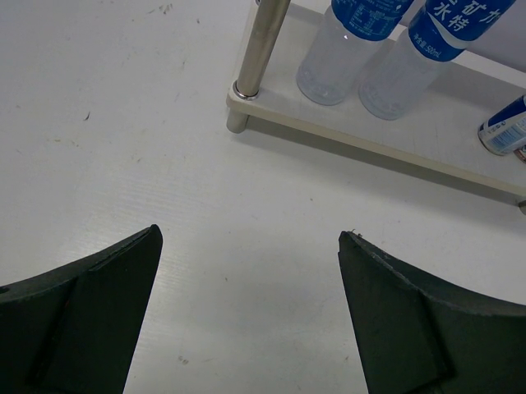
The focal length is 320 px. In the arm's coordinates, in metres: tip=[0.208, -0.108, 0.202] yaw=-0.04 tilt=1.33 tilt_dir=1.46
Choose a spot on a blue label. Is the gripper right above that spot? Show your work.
Blue label: pixel (371, 20)
Spot straight below the gripper: (198, 296)
Gap right in the image: about 0.106 m
Gap up in the image: about 0.213 m
Image right, in the arm's axes = (cos(yaw), sin(yaw)) = (cos(-0.04), sin(-0.04)) = (0.999, -0.040)
Image up, in the arm's axes = (-sin(yaw), cos(yaw)) = (0.040, 0.999)
Move = gap right * image right + gap up * image up = 0.106 * (0.999, -0.040) + 0.213 * (0.040, 0.999) = (0.114, 0.209) m
Target = tip + move = (0.208, -0.108) + (0.114, 0.209) = (0.322, 0.101) m
Length of the move = sqrt(0.114^2 + 0.209^2) = 0.238 m
Lined up (within 0.02 m)? 0.238 >= 0.02, so no
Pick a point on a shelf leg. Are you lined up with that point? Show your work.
Shelf leg: pixel (236, 122)
Spot straight below the gripper: (198, 296)
Gap right in the image: about 0.022 m
Gap up in the image: about 0.203 m
Image right, in the arm's axes = (cos(yaw), sin(yaw)) = (cos(-0.04), sin(-0.04)) = (0.999, -0.040)
Image up, in the arm's axes = (-sin(yaw), cos(yaw)) = (0.040, 0.999)
Move = gap right * image right + gap up * image up = 0.022 * (0.999, -0.040) + 0.203 * (0.040, 0.999) = (0.030, 0.202) m
Target = tip + move = (0.208, -0.108) + (0.030, 0.202) = (0.238, 0.094) m
Length of the move = sqrt(0.030^2 + 0.202^2) = 0.204 m
Lined up (within 0.02 m)? 0.204 >= 0.02, so no
